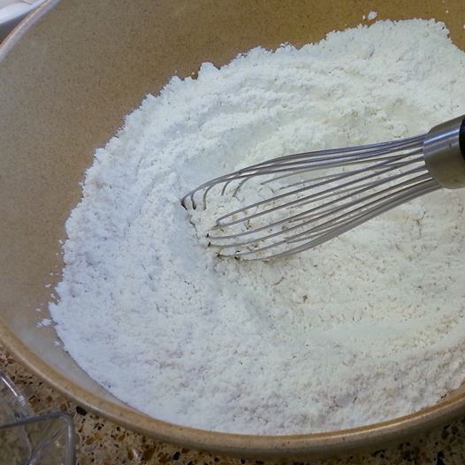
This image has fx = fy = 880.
The picture puts the wire whisk near (312, 195) at a depth of 43.4cm.
The picture puts the metal ferrule at a depth of 34.8cm.
Physically, the metal ferrule is about 2.6cm in length.
